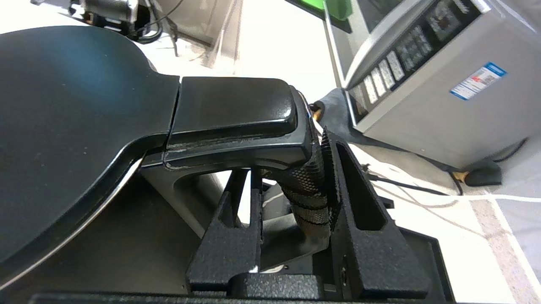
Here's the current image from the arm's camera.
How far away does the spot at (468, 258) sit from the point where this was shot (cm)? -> approximately 53.8 cm
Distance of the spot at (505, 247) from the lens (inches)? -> approximately 22.2 in
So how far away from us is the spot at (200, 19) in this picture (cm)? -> approximately 136.6 cm
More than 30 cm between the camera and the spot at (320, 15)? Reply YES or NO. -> YES
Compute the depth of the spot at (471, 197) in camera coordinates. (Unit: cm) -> approximately 64.1 cm
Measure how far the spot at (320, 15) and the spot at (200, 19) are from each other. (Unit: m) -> approximately 0.785 m
